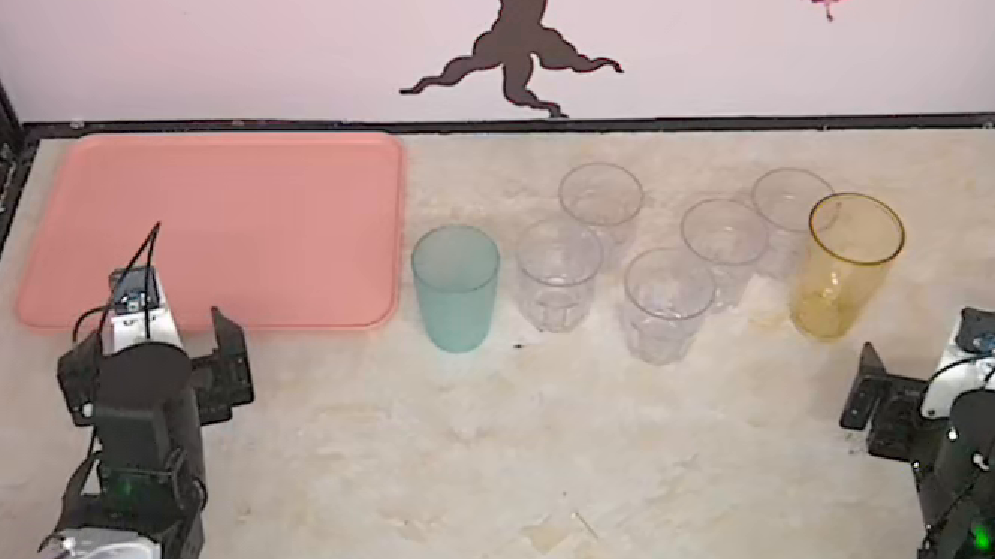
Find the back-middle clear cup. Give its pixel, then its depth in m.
(727, 235), 1.083 m
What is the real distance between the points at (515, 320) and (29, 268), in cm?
49.6
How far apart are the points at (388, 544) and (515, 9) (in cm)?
57.5
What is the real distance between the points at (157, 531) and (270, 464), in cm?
31.3
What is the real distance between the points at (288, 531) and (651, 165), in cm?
55.7
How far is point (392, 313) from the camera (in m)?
1.061
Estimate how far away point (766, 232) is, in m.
1.037
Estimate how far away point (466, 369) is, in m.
1.031
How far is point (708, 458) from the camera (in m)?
0.978
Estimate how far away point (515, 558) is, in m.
0.919
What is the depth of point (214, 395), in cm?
83.2
